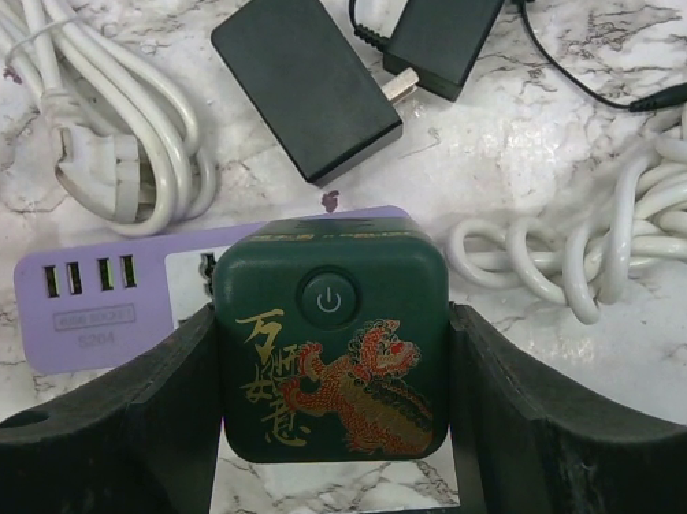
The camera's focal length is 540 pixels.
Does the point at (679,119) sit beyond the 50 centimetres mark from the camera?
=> No
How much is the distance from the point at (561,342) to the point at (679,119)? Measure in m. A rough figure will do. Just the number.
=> 0.11
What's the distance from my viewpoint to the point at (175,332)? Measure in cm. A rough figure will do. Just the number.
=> 12
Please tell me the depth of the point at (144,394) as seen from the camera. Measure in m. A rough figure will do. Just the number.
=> 0.09
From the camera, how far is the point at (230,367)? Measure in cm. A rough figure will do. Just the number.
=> 13
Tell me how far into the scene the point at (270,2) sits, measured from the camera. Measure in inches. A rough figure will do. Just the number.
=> 8
